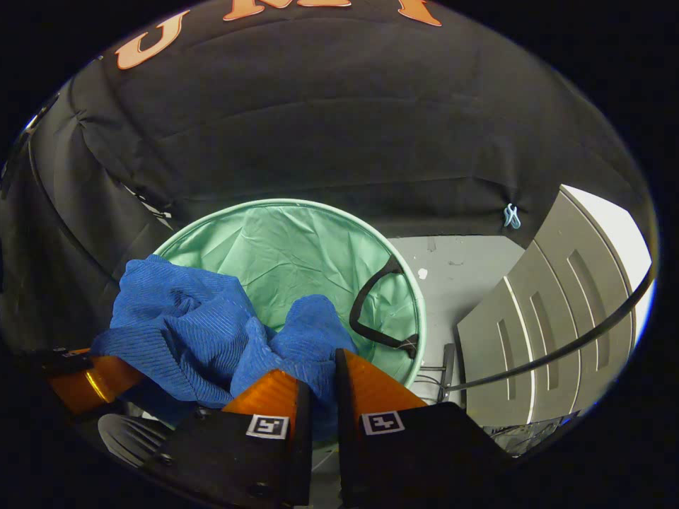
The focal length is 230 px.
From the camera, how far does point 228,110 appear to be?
0.478m

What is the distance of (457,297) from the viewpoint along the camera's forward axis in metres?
0.866

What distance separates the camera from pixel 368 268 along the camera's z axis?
36.3 centimetres

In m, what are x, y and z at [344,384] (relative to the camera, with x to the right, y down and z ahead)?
(0.004, 0.074, 0.097)

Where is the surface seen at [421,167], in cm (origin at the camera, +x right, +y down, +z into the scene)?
(31.5, -36.8, 76.0)

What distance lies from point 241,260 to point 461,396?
2.642ft

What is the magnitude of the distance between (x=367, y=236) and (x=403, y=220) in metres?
0.721

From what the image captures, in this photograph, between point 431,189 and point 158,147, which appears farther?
point 431,189

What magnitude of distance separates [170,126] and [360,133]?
62.0 cm

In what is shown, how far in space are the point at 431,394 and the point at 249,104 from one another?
117.4 centimetres

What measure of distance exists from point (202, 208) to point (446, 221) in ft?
3.651

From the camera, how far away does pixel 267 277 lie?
46.0cm

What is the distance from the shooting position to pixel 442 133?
632 millimetres

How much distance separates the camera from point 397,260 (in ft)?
0.964

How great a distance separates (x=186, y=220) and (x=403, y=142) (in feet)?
3.143

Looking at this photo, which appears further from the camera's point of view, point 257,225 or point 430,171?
point 430,171

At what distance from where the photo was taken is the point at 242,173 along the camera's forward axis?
69.7 centimetres

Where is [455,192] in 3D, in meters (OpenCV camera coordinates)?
(0.511, -0.303, 0.859)

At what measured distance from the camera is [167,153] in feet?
1.760

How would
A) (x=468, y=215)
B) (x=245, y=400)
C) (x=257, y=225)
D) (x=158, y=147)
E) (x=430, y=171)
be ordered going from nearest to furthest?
(x=245, y=400)
(x=257, y=225)
(x=158, y=147)
(x=430, y=171)
(x=468, y=215)

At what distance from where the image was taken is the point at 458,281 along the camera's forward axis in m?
0.918

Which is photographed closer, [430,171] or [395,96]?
[395,96]

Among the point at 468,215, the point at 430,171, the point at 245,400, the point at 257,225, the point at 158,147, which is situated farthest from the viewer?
the point at 468,215
